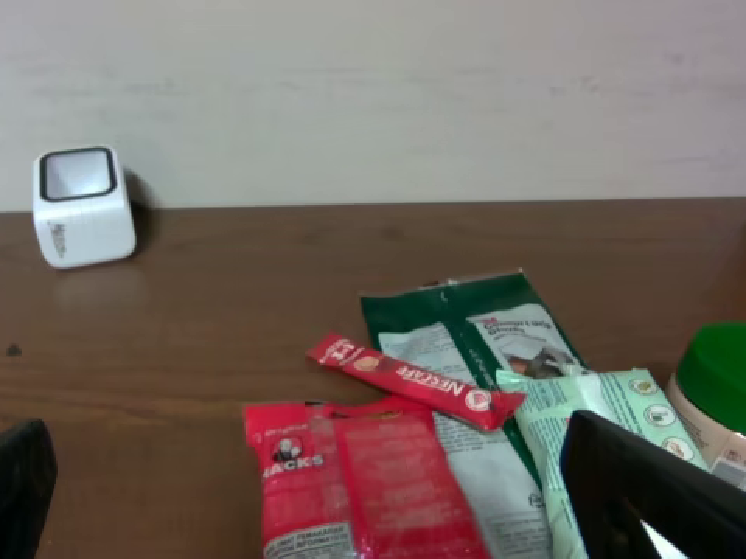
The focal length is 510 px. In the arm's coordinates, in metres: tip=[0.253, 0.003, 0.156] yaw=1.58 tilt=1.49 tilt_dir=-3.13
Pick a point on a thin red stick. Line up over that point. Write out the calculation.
Thin red stick: pixel (414, 373)
Going straight down, the gripper lands: below the image
Error right in the image ≈ 0.067 m
Error up in the image ≈ 0.190 m
Image right, in the arm's axes = (cos(yaw), sin(yaw)) = (cos(1.58), sin(1.58)) = (-0.009, 1.000)
Image up, in the arm's axes = (-sin(yaw), cos(yaw)) = (-1.000, -0.009)
Move = error right × image right + error up × image up = 0.067 × (-0.009, 1.000) + 0.190 × (-1.000, -0.009) = (-0.191, 0.065) m
Goal = tip + move = (0.253, 0.003) + (-0.191, 0.065) = (0.062, 0.068) m
Length of the move = √((-0.191)² + 0.065²) = 0.202 m
Already lined up (within 0.02 m)? 0.202 ≥ 0.02, so no
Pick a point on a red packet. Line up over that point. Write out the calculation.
Red packet: pixel (359, 482)
Going straight down, the gripper lands: below the image
Error right in the image ≈ 0.023 m
Error up in the image ≈ 0.102 m
Image right, in the arm's axes = (cos(yaw), sin(yaw)) = (cos(1.58), sin(1.58)) = (-0.009, 1.000)
Image up, in the arm's axes = (-sin(yaw), cos(yaw)) = (-1.000, -0.009)
Move = error right × image right + error up × image up = 0.023 × (-0.009, 1.000) + 0.102 × (-1.000, -0.009) = (-0.102, 0.022) m
Goal = tip + move = (0.253, 0.003) + (-0.102, 0.022) = (0.151, 0.025) m
Length of the move = √((-0.102)² + 0.022²) = 0.104 m
Already lined up (within 0.02 m)? 0.104 ≥ 0.02, so no
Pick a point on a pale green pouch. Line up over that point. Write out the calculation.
Pale green pouch: pixel (619, 398)
Going straight down, the gripper lands: below the image
Error right in the image ≈ 0.164 m
Error up in the image ≈ 0.137 m
Image right, in the arm's axes = (cos(yaw), sin(yaw)) = (cos(1.58), sin(1.58)) = (-0.009, 1.000)
Image up, in the arm's axes = (-sin(yaw), cos(yaw)) = (-1.000, -0.009)
Move = error right × image right + error up × image up = 0.164 × (-0.009, 1.000) + 0.137 × (-1.000, -0.009) = (-0.138, 0.163) m
Goal = tip + move = (0.253, 0.003) + (-0.138, 0.163) = (0.115, 0.166) m
Length of the move = √((-0.138)² + 0.163²) = 0.214 m
Already lined up (within 0.02 m)? 0.214 ≥ 0.02, so no
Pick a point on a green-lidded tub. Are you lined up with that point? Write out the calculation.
Green-lidded tub: pixel (740, 381)
Going straight down, the gripper lands: below the image
Error right in the image ≈ 0.198 m
Error up in the image ≈ 0.113 m
Image right, in the arm's axes = (cos(yaw), sin(yaw)) = (cos(1.58), sin(1.58)) = (-0.009, 1.000)
Image up, in the arm's axes = (-sin(yaw), cos(yaw)) = (-1.000, -0.009)
Move = error right × image right + error up × image up = 0.198 × (-0.009, 1.000) + 0.113 × (-1.000, -0.009) = (-0.115, 0.197) m
Goal = tip + move = (0.253, 0.003) + (-0.115, 0.197) = (0.138, 0.200) m
Length of the move = √((-0.115)² + 0.197²) = 0.228 m
Lined up (within 0.02 m)? 0.228 ≥ 0.02, so no
